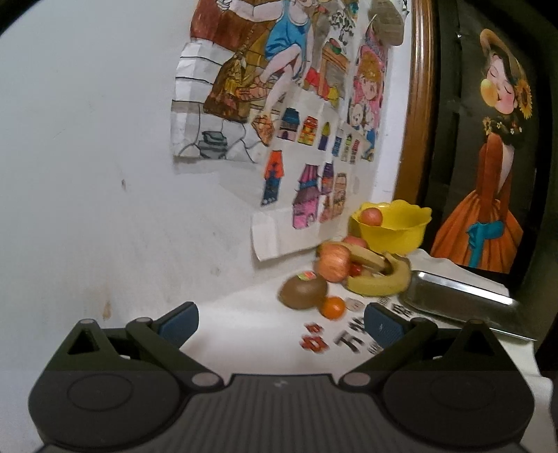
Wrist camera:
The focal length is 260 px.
Please report the distance between the lens and the white bench at column 244, row 313. Measure in mm.

312 mm

distance from camera to the small orange at column 333, row 307 (mm)?

330 mm

Camera distance of the yellow bowl at column 394, row 230 (mm)?

564 mm

Estimate how far from the lens the spot at pixel column 100, row 147 is. Measure in mm.

163 mm

Of the steel tray at column 453, row 296 and the spot at pixel column 457, row 193, which sits deeper in the scene?

The spot at pixel column 457, row 193

